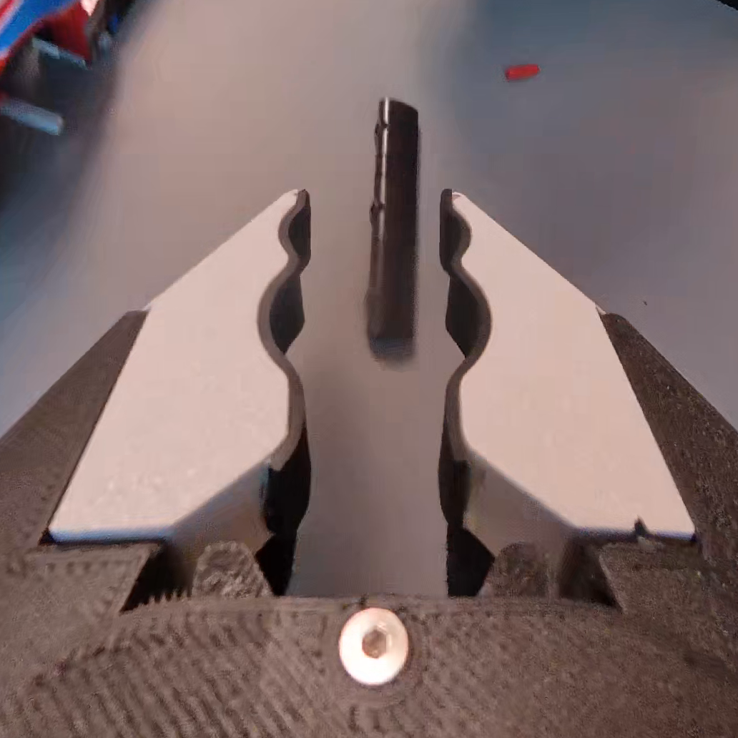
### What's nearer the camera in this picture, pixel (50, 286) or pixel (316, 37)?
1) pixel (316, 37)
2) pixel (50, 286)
2

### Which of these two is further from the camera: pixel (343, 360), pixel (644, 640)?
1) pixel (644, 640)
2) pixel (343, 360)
2

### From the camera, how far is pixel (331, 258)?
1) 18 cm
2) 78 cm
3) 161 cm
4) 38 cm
1

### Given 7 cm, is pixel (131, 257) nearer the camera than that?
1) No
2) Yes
1

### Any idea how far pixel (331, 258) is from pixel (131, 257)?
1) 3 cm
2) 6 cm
2

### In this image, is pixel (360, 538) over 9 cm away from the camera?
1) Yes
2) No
1

